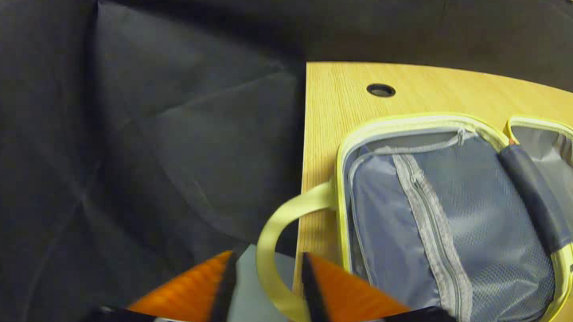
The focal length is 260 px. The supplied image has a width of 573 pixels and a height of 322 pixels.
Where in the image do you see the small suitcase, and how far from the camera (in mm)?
(446,213), 179 mm

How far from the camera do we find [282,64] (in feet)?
1.582

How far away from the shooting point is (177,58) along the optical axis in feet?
1.351

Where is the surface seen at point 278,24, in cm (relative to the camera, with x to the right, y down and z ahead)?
(-1.0, -29.6, 42.2)

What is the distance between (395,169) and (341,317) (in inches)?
6.71

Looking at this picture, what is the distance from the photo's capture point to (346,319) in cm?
7.5

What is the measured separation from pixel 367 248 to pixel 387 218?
0.111ft

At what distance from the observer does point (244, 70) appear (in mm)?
474

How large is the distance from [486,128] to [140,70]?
55.2 cm

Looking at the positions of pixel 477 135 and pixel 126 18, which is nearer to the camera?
pixel 477 135

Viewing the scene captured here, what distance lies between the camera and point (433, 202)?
188 millimetres

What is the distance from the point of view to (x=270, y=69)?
48.8cm

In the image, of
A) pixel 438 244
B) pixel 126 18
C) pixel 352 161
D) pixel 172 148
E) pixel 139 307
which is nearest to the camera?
pixel 139 307

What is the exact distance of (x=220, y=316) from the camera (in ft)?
0.259

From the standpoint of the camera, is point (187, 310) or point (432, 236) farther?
point (432, 236)

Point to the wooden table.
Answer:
(334,94)

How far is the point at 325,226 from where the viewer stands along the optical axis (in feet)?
0.630

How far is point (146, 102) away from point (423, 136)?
17.98 inches

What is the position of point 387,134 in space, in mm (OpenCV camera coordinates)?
(102, -29, 241)
